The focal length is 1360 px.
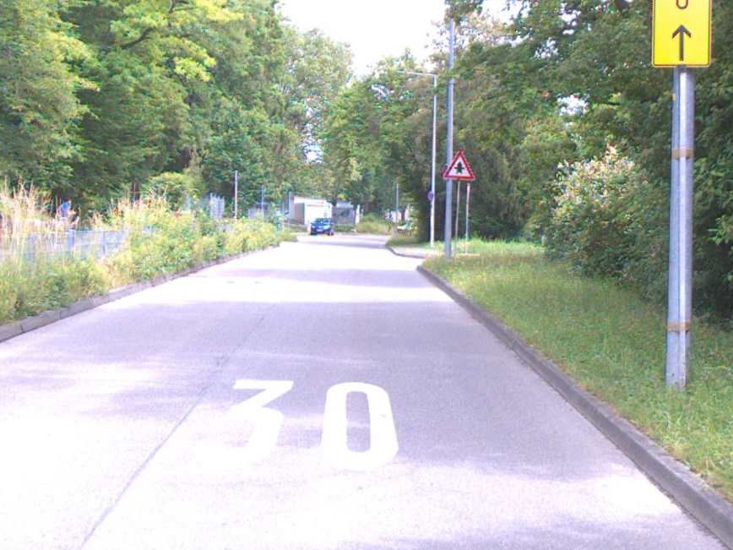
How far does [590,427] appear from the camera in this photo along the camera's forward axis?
962 cm

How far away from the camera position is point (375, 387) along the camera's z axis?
37.9 ft

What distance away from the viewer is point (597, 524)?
668cm

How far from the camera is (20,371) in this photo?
490 inches

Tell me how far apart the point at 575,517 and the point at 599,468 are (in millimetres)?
1373

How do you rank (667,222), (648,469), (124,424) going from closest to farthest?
(648,469) → (124,424) → (667,222)

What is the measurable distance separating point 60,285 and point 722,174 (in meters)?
9.21

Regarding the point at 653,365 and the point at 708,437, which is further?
the point at 653,365

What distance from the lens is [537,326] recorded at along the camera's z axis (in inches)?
572

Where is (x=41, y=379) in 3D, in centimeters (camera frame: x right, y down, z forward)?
(-277, 85, 1180)

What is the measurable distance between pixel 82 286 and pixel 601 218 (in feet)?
28.9

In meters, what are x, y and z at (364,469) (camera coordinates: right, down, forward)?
(-0.01, 1.07, 7.99)

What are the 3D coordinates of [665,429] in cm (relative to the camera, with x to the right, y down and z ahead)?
(186, 92, 850)

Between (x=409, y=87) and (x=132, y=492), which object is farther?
(x=409, y=87)

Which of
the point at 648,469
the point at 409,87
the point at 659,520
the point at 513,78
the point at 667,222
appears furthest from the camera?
the point at 409,87

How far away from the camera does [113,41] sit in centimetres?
5401

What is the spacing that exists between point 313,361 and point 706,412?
585cm

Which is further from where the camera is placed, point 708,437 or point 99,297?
point 99,297

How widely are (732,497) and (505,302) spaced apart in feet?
36.9

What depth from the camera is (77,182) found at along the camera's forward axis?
5274 cm

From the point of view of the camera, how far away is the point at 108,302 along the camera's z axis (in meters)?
20.6

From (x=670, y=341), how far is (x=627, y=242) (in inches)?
436

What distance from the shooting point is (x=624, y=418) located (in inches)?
366
